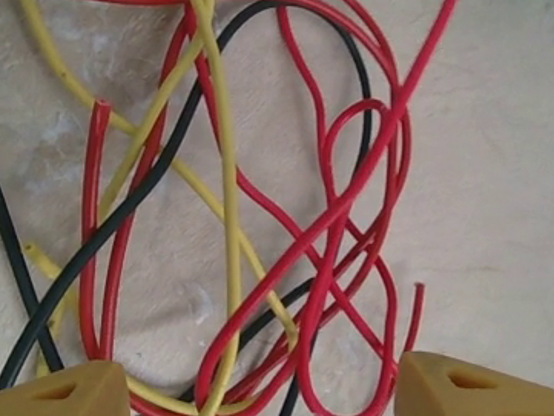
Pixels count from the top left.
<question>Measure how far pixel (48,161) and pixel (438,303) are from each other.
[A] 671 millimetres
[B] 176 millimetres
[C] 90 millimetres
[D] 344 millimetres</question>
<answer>B</answer>
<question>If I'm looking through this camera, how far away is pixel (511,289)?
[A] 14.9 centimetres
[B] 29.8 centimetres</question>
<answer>B</answer>
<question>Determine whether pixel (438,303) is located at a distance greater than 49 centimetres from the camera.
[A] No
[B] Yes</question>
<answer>A</answer>
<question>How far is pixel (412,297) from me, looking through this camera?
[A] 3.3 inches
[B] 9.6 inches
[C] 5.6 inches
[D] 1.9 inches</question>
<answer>B</answer>
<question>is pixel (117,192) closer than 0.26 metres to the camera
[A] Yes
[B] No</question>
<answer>A</answer>
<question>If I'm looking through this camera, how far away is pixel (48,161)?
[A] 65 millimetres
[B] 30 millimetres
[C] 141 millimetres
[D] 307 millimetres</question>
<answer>C</answer>
